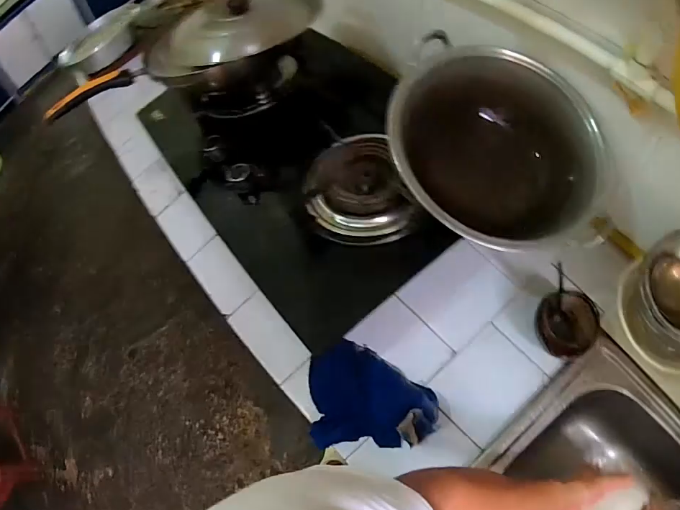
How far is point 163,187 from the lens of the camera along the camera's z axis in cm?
86.9

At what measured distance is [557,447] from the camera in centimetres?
64.1

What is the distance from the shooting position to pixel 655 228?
0.575 meters

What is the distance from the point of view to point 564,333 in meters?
0.576

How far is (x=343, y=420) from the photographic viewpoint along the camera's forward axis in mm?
617

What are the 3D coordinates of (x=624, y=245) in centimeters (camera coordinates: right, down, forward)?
(46.8, -3.3, 63.1)

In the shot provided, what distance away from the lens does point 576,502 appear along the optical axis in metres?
0.407

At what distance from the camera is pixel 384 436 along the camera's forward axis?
588 millimetres

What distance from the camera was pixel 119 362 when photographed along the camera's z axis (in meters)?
1.527

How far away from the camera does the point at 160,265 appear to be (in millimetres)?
1812
